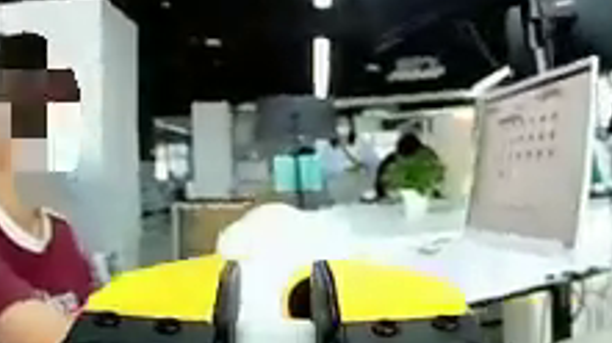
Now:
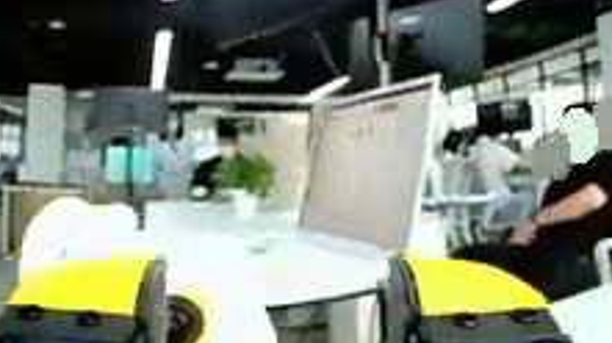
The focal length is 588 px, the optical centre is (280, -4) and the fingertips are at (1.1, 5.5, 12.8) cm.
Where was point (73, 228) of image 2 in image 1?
[253, 241]
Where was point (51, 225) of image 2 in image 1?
[237, 239]
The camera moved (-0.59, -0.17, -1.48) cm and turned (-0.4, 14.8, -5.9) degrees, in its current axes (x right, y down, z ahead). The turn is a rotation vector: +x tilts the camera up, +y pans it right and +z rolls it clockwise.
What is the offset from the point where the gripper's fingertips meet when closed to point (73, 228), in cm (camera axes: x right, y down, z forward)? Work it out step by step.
In image 1: (253, 241)
Lens distortion: too large to triangulate
Estimated depth ≈ 18.3 cm
Right of the camera ≈ -7.2 cm
Down from the camera ≈ 8.1 cm
From the fingertips = (right, down, depth) − fingertips = (-7.2, 8.1, 18.3) − (1.1, 5.5, 12.8) = (-8.3, 2.6, 5.5) cm
Would the fingertips close on that exact spot? no
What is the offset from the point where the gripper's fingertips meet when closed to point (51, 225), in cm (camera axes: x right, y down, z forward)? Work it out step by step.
In image 1: (237, 239)
Lens distortion: too large to triangulate
Estimated depth ≈ 18.3 cm
Right of the camera ≈ -8.0 cm
Down from the camera ≈ 8.0 cm
From the fingertips = (right, down, depth) − fingertips = (-8.0, 8.0, 18.3) − (1.1, 5.5, 12.8) = (-9.1, 2.5, 5.5) cm
Would the fingertips close on that exact spot? no
